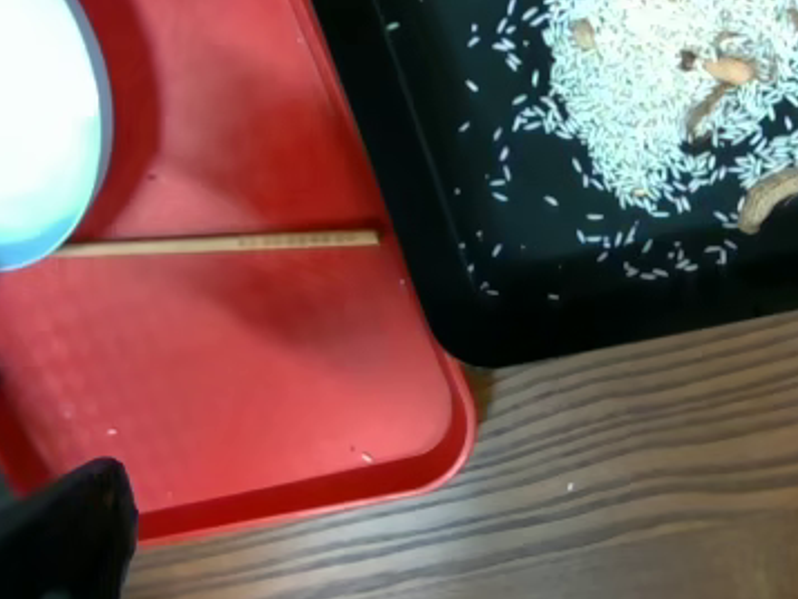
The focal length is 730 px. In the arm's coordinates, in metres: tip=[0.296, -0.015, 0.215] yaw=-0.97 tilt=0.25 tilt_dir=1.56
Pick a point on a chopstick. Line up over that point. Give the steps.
Chopstick: at (260, 242)
Spot straight below the gripper: (591, 169)
Offset right in the image ≈ -0.158 m
Offset up in the image ≈ -0.045 m
Image right, in the arm's axes = (cos(yaw), sin(yaw)) = (cos(-0.97), sin(-0.97)) = (0.565, -0.825)
Image up, in the arm's axes = (-sin(yaw), cos(yaw)) = (0.825, 0.565)
Move = offset right · image right + offset up · image up = -0.158 · (0.565, -0.825) + (-0.045) · (0.825, 0.565) = (-0.126, 0.105) m
Goal = tip + move = (0.296, -0.015) + (-0.126, 0.105) = (0.170, 0.090) m
Length of the move = √((-0.126)² + 0.105²) = 0.164 m
Already lined up (within 0.02 m)? 0.164 ≥ 0.02, so no
